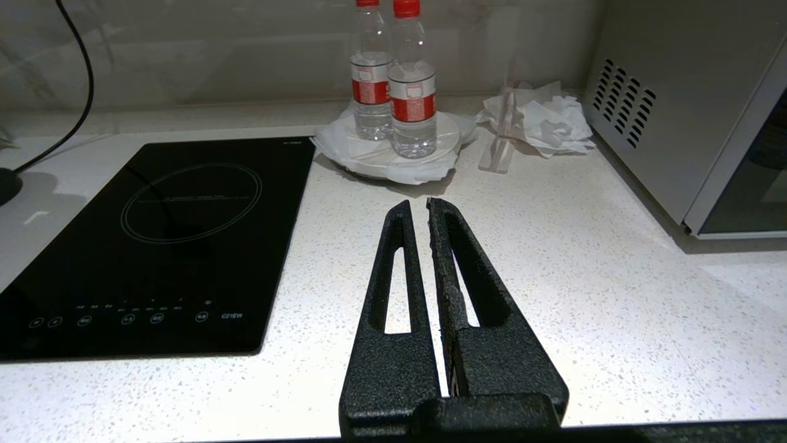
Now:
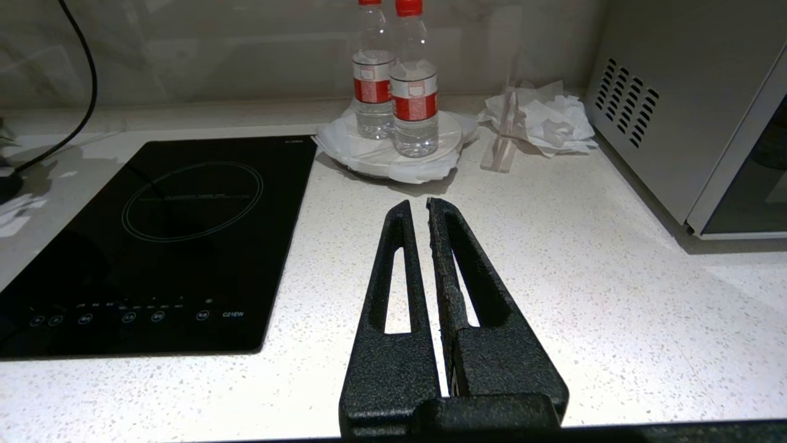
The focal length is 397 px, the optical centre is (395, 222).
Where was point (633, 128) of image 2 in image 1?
[631, 128]
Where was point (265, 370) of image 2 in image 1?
[265, 371]
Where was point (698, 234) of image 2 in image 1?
[696, 233]
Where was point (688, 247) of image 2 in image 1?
[686, 246]
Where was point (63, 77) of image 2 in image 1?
[60, 78]
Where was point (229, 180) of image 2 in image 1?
[228, 181]
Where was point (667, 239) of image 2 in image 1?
[665, 238]
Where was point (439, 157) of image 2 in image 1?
[437, 158]
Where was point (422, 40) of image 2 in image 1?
[419, 42]
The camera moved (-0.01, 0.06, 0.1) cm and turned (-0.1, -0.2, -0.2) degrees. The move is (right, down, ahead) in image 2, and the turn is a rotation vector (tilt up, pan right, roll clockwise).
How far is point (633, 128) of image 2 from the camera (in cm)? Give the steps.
Match in image 1: (631, 128)
Lens distortion: small
With the camera's turn undone = (631, 128) rotated by (0.1, 0.2, 0.2) degrees = (633, 128)
Shift in x = 633 - 633 = 0 px, too small to triangulate
Depth by eye ≈ 52.3 cm
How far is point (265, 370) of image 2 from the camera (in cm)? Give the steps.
Match in image 1: (265, 371)
Lens distortion: small
With the camera's turn undone = (265, 371) rotated by (0.1, 0.2, 0.2) degrees = (266, 370)
Shift in x = 266 - 265 = 1 px, too small to triangulate
Depth by eye ≈ 34.5 cm
